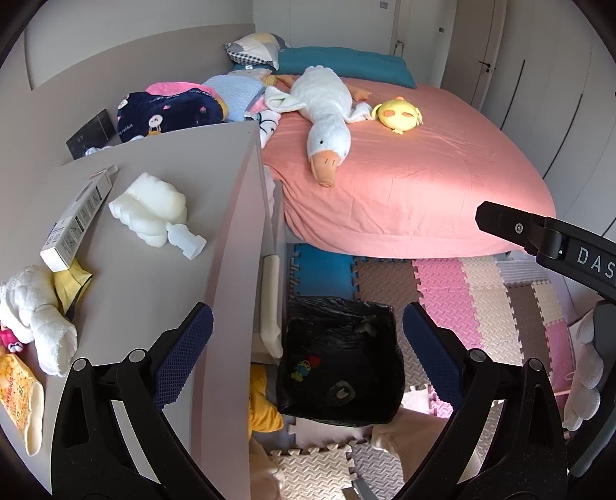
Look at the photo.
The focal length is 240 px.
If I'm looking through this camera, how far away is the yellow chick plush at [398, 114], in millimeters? 844
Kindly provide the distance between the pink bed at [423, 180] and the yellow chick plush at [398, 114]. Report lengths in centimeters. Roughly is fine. 35
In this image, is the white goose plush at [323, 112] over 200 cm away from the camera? Nope
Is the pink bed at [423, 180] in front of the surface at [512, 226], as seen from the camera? Nope
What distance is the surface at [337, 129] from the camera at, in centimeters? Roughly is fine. 67
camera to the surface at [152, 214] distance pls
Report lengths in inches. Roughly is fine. 6
